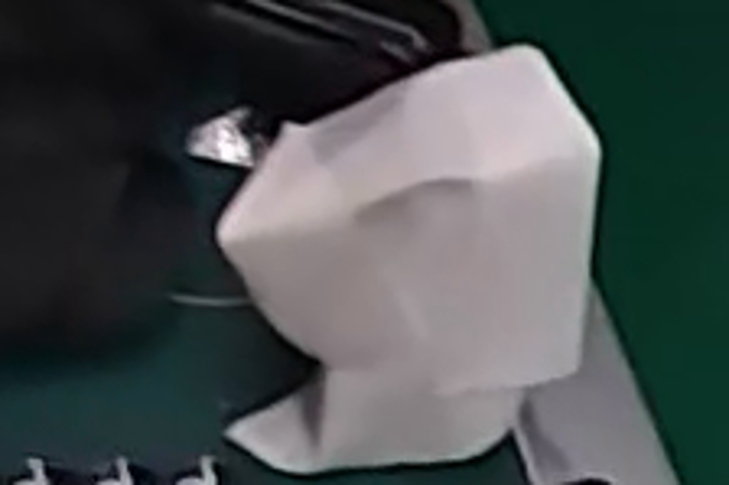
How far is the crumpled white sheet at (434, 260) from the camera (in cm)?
57.8
